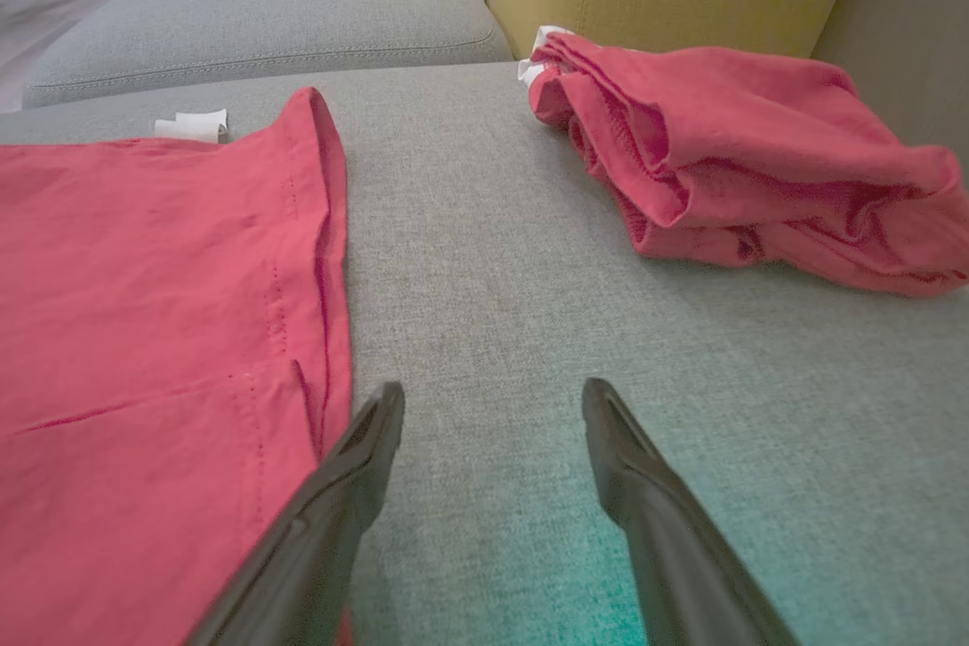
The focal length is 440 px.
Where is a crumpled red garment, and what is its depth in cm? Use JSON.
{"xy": [764, 205], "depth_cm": 13.8}
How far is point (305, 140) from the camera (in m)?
0.178
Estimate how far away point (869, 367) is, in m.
0.137
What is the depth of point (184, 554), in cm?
9.1
